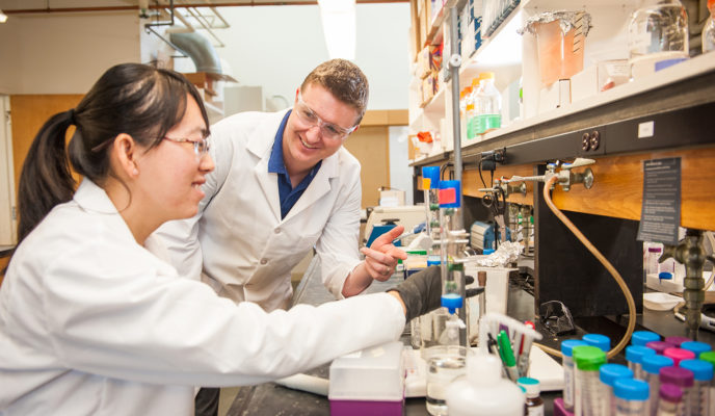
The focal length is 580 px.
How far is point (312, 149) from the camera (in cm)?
134.1
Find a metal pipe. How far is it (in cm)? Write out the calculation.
Location: (456, 147)
Edges: (453, 6), (462, 343)
Span in pixels = √((462 − 453)² + (343 − 6)²) = 337 px
True span ≈ 59.3 cm
Depth = focal length × true span / span in pixels = 580 × 59.3 / 337 = 102.1 cm
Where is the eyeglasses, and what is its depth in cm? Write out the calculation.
Location: (320, 123)
Edges: (295, 106), (346, 136)
Span in pixels = √((346 − 295)² + (136 − 106)²) = 59 px
True span ≈ 13.2 cm
Depth = focal length × true span / span in pixels = 580 × 13.2 / 59 = 129.8 cm
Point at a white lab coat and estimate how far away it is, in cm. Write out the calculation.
Location: (257, 222)
Edges: (157, 232), (359, 205)
Span in pixels = √((359 − 157)² + (232 − 205)²) = 204 px
True span ≈ 51.6 cm
Depth = focal length × true span / span in pixels = 580 × 51.6 / 204 = 146.7 cm
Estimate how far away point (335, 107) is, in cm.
126.5
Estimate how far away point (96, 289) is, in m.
0.749
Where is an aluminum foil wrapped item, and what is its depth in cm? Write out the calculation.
Location: (562, 20)
Edges: (518, 30), (590, 19)
Span in pixels = √((590 − 518)² + (30 − 19)²) = 73 px
True span ≈ 14.3 cm
Depth = focal length × true span / span in pixels = 580 × 14.3 / 73 = 113.6 cm
